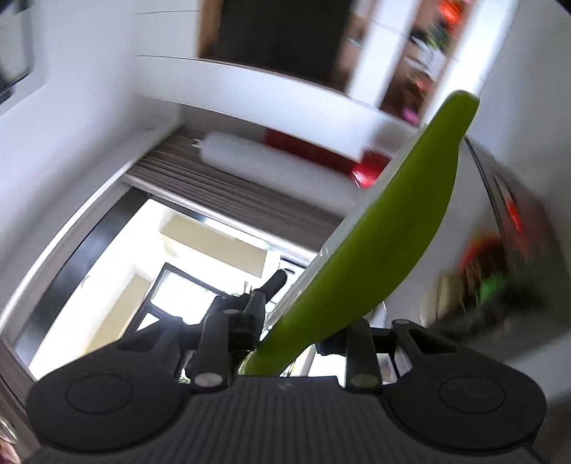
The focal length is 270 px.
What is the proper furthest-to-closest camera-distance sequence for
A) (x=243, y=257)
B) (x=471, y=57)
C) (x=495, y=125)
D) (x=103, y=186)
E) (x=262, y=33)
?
1. (x=243, y=257)
2. (x=103, y=186)
3. (x=262, y=33)
4. (x=471, y=57)
5. (x=495, y=125)

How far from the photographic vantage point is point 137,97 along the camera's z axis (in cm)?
200.3

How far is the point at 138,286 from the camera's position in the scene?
10.166 feet

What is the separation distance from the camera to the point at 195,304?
128.75 inches

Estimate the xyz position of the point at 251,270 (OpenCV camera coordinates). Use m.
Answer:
(-0.359, 0.268, 2.608)

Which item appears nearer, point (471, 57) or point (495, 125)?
point (495, 125)

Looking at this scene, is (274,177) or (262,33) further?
(274,177)

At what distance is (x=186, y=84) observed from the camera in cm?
180.5

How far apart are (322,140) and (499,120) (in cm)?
160.3

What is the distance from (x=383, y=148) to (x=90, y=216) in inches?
98.60

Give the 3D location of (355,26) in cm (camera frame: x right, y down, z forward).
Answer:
(44.2, -142.2, 128.6)

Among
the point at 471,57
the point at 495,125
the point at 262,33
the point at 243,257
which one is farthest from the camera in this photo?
the point at 243,257

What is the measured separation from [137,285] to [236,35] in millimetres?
3076

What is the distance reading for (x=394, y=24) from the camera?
3.578 feet

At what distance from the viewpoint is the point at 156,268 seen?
3.191m

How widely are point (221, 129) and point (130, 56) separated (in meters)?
1.177

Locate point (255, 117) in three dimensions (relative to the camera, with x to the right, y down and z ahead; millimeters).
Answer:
(-253, -960, 1889)

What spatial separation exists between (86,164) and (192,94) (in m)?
1.151

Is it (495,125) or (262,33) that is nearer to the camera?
(495,125)

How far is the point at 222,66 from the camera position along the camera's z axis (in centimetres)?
162.6

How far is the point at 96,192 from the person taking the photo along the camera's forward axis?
1.793 meters

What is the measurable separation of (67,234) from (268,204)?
5.978ft

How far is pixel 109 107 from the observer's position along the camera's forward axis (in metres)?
1.753
